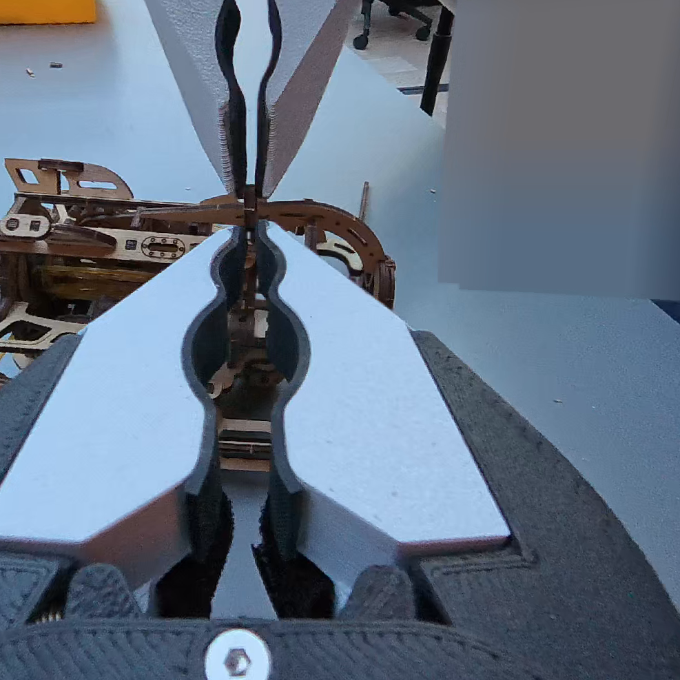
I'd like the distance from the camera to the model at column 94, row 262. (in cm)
~16.3 centimetres
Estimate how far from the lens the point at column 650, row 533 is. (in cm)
~22.4 centimetres
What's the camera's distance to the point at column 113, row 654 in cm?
~5.2 centimetres
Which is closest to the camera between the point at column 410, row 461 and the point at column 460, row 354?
the point at column 410, row 461
